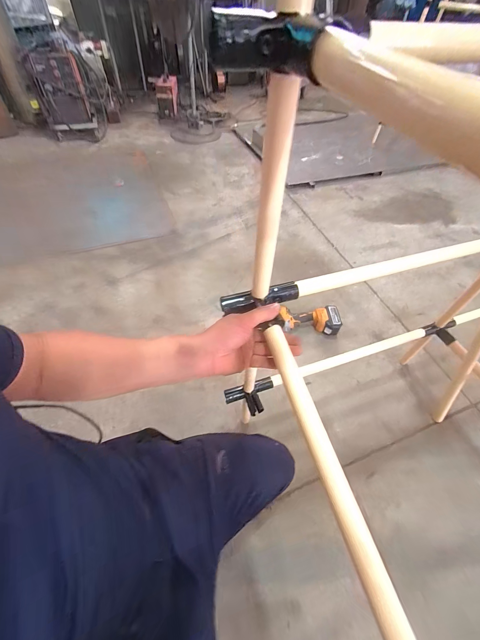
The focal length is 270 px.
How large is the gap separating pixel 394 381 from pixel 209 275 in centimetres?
90.4

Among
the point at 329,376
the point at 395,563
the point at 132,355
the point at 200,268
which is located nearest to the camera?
the point at 132,355

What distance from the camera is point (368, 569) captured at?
0.878 ft

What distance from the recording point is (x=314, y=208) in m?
1.781

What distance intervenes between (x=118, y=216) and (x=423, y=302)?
1732 millimetres

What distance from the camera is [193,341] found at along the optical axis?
0.366 meters

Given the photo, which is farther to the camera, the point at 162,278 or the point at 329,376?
the point at 162,278

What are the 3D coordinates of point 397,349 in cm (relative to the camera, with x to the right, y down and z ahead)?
(63.7, 11.9, 108.2)

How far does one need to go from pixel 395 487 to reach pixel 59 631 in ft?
2.830

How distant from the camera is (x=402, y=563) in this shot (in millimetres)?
700

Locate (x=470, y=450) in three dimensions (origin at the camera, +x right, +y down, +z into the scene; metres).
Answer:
(0.775, 0.438, 0.901)

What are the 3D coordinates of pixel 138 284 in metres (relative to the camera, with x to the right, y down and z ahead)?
(-0.470, -0.162, 1.241)

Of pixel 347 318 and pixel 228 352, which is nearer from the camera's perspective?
pixel 228 352

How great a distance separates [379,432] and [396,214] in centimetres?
162.7

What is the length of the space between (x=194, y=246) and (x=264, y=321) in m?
1.152

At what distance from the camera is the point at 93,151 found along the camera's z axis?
229.4cm

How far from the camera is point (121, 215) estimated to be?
5.236ft

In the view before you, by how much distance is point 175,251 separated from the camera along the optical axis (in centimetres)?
138.8

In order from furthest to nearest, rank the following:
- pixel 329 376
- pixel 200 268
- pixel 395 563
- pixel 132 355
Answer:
pixel 200 268 → pixel 329 376 → pixel 395 563 → pixel 132 355

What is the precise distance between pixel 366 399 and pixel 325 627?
1.991 ft

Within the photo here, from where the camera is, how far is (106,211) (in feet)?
5.333

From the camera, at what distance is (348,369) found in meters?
1.034

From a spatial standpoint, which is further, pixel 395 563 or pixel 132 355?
pixel 395 563
